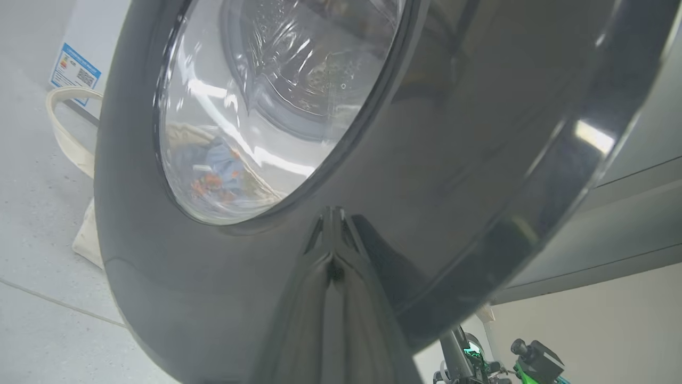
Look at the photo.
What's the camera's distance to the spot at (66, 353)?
about 386 mm
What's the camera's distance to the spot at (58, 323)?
about 394 mm
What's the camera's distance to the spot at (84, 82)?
about 452 mm
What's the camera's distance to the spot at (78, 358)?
about 394 mm
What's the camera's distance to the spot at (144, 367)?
about 459 mm
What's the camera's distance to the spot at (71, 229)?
about 458 mm
